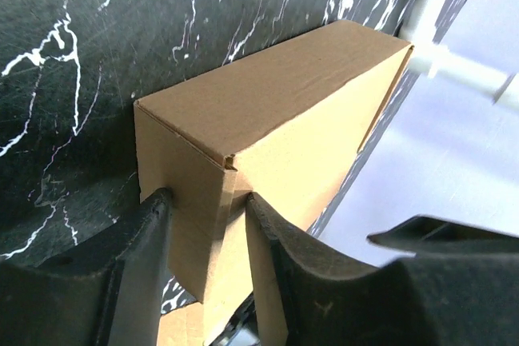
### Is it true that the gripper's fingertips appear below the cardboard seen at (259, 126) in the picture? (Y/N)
Y

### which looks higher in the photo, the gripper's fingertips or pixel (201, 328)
the gripper's fingertips

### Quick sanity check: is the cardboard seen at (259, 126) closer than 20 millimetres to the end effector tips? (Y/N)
N

